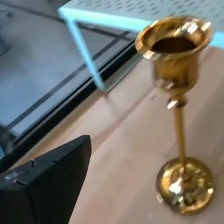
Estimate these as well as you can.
true distance point (133, 139) to point (63, 208):
8.4 in
true distance point (96, 189) to point (48, 213):
7.7 in
true distance point (41, 125) to point (25, 69):
82.4 in
point (25, 69) depth from viewpoint:
87.9 in
